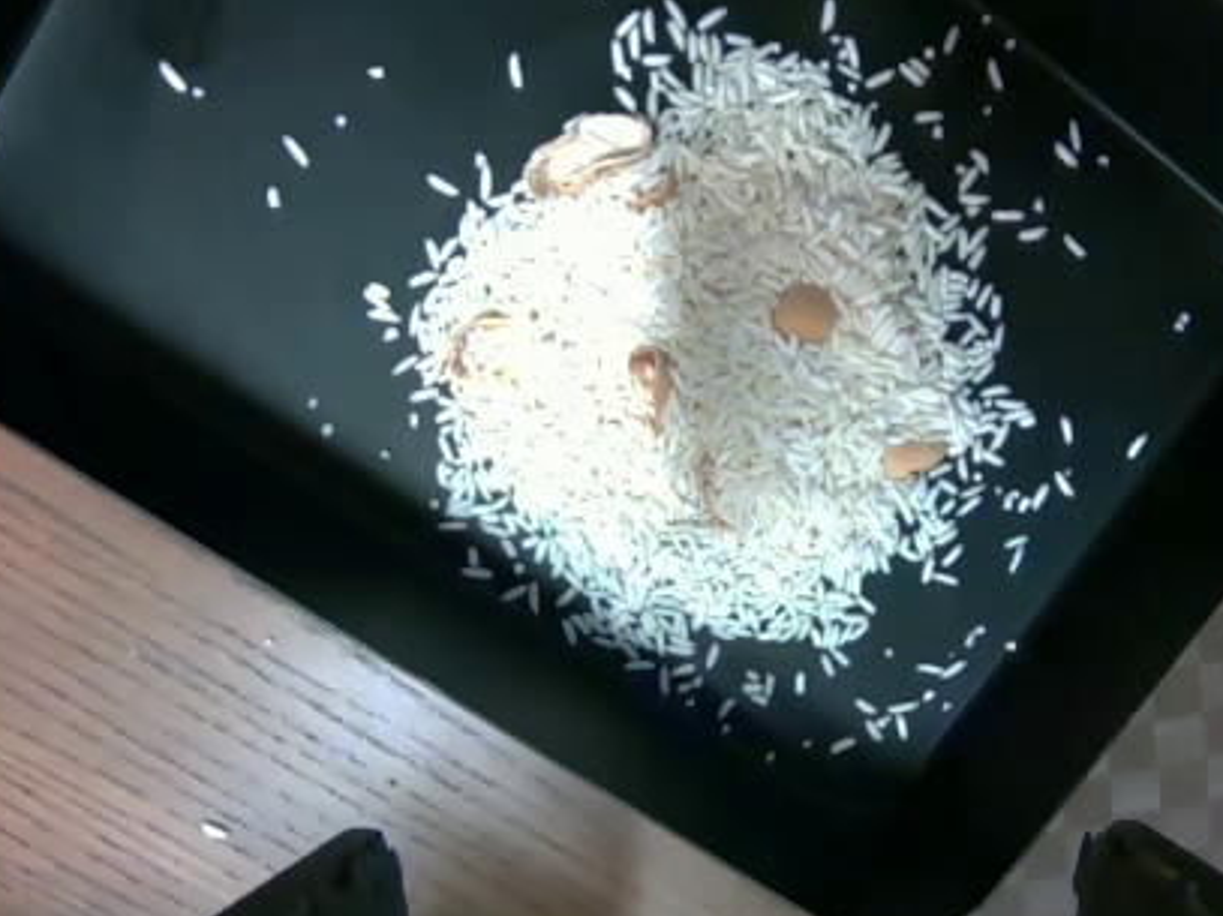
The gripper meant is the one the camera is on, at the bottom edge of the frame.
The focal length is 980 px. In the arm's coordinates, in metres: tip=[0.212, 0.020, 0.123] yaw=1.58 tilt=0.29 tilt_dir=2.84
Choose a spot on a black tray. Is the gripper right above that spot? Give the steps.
Black tray: pixel (181, 289)
Where the gripper would land: (679, 579)
Error right in the image ≈ -0.105 m
Error up in the image ≈ 0.063 m
Image right, in the arm's axes = (cos(yaw), sin(yaw)) = (cos(1.58), sin(1.58)) = (-0.009, 1.000)
Image up, in the arm's axes = (-sin(yaw), cos(yaw)) = (-1.000, -0.009)
Move = error right × image right + error up × image up = -0.105 × (-0.009, 1.000) + 0.063 × (-1.000, -0.009) = (-0.062, -0.106) m
New position = tip + move = (0.212, 0.020) + (-0.062, -0.106) = (0.150, -0.086) m
Length of the move = √((-0.062)² + (-0.106)²) = 0.123 m
Lined up (within 0.02 m)? 0.123 ≥ 0.02, so no
